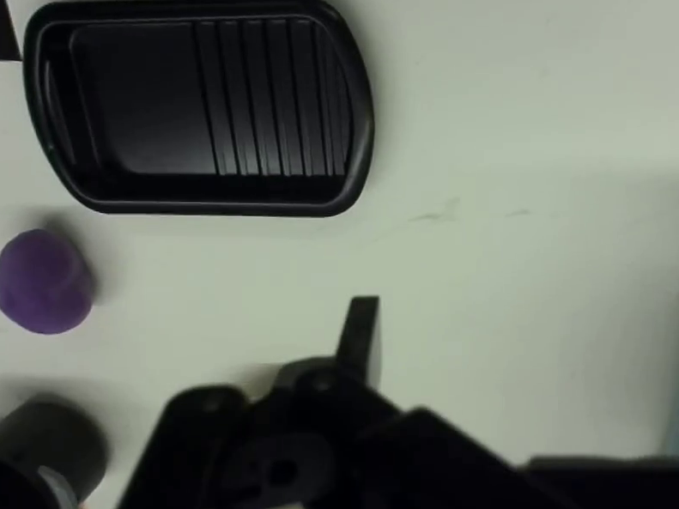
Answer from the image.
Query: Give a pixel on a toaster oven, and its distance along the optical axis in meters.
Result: This photo doesn't show any toaster oven.
Query: If I drew a straight line from point (x=162, y=243) to point (x=471, y=90), how long would it be?
Result: It's about 0.283 meters.
Query: What's the length of the vector from point (x=181, y=350) to point (x=591, y=92)?
Result: It's about 0.410 meters.
Query: Where in the image can you see the purple plush toy?
Result: (x=43, y=280)
